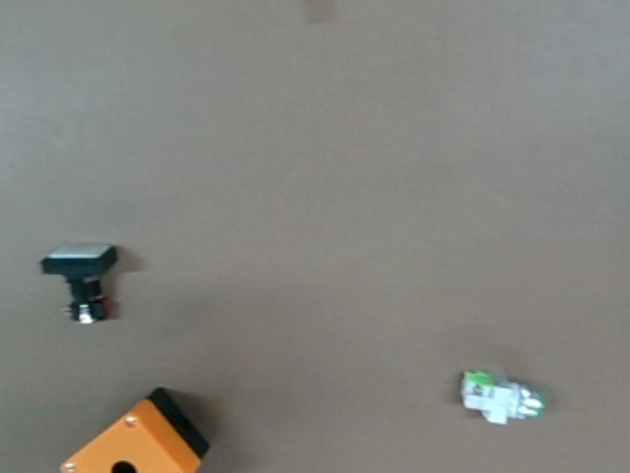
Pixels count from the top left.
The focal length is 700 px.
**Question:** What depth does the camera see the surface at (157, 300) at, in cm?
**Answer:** I'd estimate 60.1 centimetres.

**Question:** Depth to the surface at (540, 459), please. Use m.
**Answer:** The depth is 0.575 metres.

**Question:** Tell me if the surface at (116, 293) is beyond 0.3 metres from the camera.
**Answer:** Yes.

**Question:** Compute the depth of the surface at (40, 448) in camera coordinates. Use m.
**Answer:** About 0.634 metres.

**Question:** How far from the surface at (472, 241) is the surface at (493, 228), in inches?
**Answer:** Estimated: 0.8 inches.

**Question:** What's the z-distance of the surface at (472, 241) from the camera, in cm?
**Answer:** Around 55.8 centimetres.

